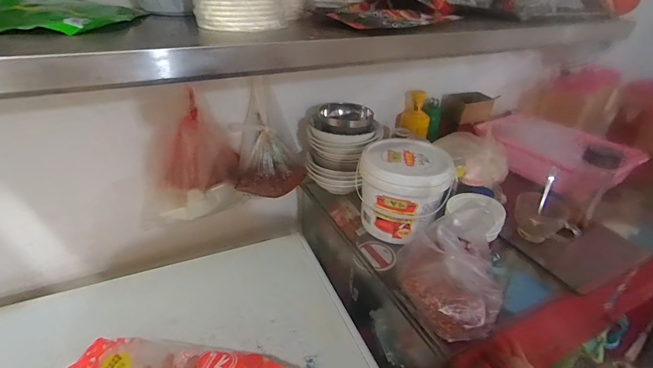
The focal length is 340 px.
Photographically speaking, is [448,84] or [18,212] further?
[448,84]

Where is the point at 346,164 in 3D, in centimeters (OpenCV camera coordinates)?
(4.7, -4.7, 81.3)

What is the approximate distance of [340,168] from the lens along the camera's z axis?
2.711 feet

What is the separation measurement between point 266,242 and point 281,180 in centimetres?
18.4

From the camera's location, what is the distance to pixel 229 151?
841mm

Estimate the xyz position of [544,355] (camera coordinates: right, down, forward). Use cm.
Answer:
(64.7, 50.9, 101.1)

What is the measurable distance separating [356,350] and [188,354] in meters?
0.309

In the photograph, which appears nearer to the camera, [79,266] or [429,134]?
[79,266]

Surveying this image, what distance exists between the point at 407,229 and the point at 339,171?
21.6 cm

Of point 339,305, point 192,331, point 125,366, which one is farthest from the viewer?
point 339,305

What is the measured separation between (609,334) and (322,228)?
1174mm

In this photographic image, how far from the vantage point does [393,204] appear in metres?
0.691

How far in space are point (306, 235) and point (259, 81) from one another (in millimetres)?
455

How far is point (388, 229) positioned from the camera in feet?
2.400

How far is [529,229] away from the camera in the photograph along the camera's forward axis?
73.4 centimetres

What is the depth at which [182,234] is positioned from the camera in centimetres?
89.9

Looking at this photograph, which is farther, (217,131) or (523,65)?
(523,65)

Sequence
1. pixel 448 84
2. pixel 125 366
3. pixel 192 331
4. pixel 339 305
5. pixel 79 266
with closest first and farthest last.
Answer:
1. pixel 125 366
2. pixel 192 331
3. pixel 339 305
4. pixel 79 266
5. pixel 448 84

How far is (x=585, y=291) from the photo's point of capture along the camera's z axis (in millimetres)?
830

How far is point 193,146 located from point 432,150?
1.736 ft

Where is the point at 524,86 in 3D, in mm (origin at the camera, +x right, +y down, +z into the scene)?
(686, -337, 1178)

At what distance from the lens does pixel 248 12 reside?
0.454 meters

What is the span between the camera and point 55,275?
32.61 inches
